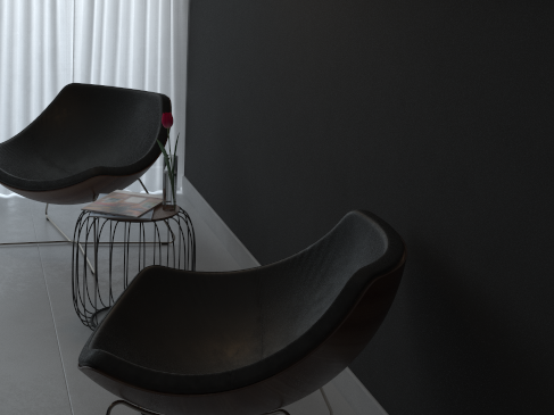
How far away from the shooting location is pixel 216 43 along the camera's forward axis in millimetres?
4790

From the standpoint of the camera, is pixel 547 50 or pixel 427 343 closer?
pixel 547 50

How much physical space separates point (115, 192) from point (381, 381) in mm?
1311

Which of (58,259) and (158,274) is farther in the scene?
(58,259)

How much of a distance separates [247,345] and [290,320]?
137mm

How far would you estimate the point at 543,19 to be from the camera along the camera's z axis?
6.90ft

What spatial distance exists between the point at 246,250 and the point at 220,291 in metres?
1.40

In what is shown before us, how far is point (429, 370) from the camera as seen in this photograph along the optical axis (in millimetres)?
2712

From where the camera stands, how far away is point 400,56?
2779 mm

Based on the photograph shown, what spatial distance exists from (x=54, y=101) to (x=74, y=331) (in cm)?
153

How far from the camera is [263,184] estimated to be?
13.5 ft

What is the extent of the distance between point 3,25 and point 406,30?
3006 mm

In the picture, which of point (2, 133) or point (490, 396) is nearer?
point (490, 396)

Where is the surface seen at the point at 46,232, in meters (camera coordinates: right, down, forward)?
(-1.10, 0.12, 4.76)

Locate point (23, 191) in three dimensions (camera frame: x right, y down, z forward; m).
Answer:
(-1.07, -0.06, 4.19)

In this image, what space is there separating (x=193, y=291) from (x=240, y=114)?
159cm

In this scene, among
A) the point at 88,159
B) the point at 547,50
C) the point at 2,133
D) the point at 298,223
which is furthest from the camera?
the point at 2,133

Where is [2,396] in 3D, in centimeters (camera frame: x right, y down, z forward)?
(-85, 58, 312)

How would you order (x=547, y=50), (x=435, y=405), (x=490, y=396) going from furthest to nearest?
(x=435, y=405) → (x=490, y=396) → (x=547, y=50)

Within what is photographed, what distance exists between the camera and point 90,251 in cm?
452

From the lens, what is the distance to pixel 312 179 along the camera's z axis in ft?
11.6

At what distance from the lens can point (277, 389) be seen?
91.2 inches

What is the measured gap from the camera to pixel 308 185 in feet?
11.7
